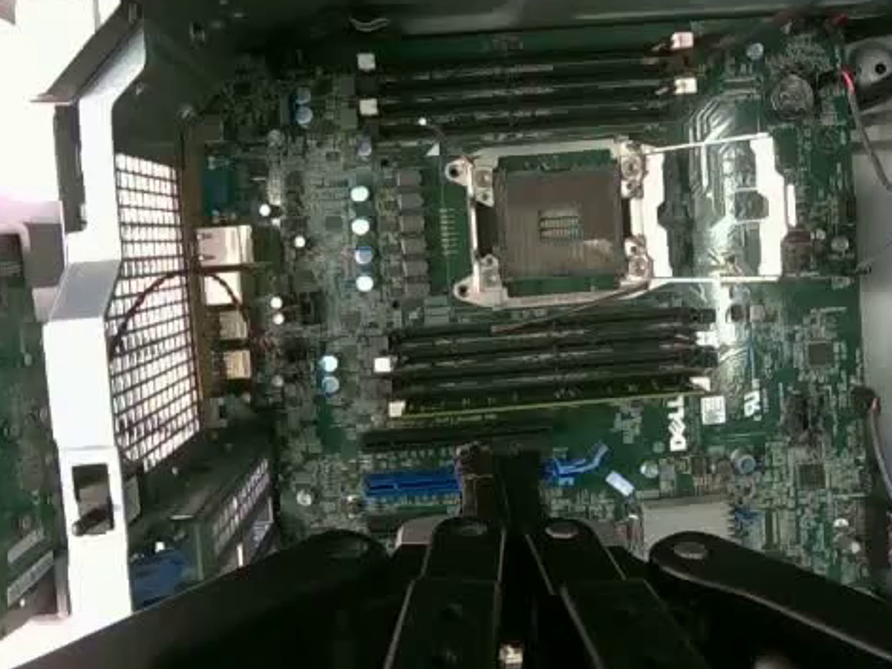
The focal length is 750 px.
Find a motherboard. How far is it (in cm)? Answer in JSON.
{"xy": [565, 245], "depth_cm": 35.0}
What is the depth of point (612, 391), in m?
0.352
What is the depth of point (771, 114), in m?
0.352
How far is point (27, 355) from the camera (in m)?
0.327
